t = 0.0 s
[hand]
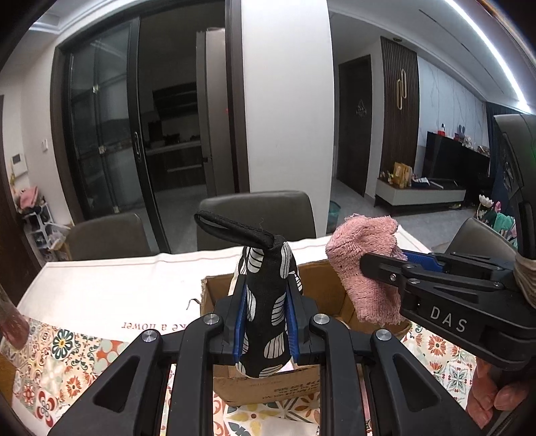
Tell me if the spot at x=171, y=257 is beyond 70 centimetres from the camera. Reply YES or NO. NO
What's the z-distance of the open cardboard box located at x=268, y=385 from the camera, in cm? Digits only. 16.3
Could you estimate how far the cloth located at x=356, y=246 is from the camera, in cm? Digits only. 14.4
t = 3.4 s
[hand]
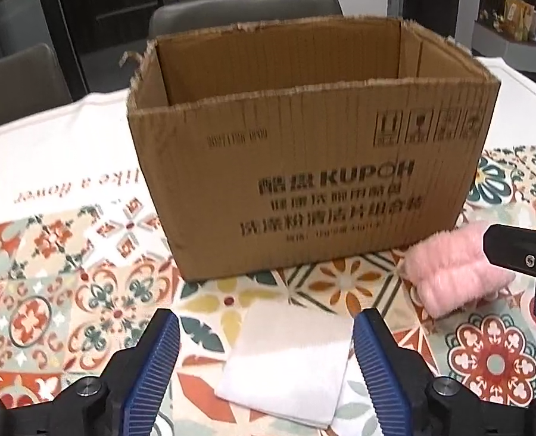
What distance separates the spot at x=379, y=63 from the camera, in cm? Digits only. 31.7
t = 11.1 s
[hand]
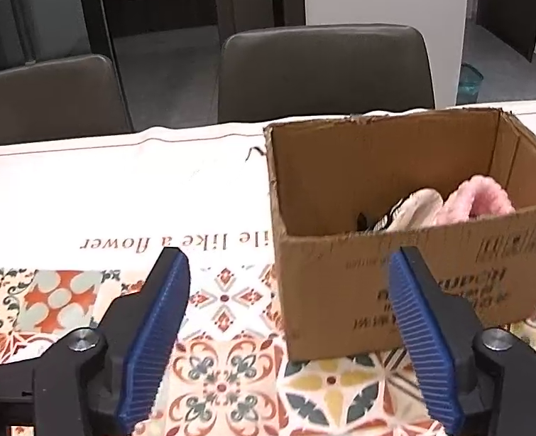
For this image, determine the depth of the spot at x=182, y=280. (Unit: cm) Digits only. 11.9
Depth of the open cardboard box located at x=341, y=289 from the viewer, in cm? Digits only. 29.2
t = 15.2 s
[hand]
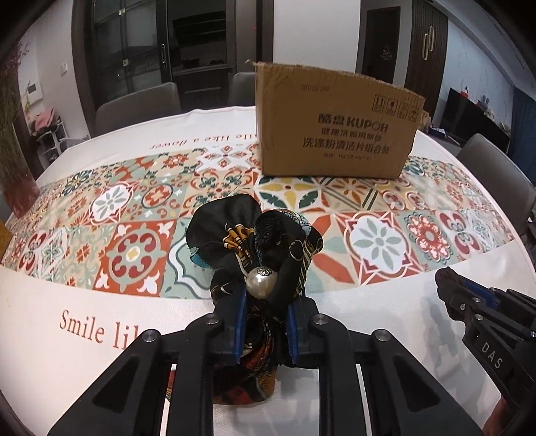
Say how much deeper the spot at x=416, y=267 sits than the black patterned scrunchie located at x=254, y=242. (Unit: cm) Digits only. 7.8
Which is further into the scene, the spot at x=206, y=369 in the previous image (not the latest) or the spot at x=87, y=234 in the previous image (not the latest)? spot at x=87, y=234 in the previous image (not the latest)
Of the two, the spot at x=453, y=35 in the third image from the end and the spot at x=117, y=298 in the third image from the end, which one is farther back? spot at x=453, y=35 in the third image from the end
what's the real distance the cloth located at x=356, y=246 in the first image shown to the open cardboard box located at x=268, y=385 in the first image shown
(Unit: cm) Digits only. 15.9
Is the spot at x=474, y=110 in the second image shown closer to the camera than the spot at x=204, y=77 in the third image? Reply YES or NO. YES
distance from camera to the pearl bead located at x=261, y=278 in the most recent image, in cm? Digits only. 9.2
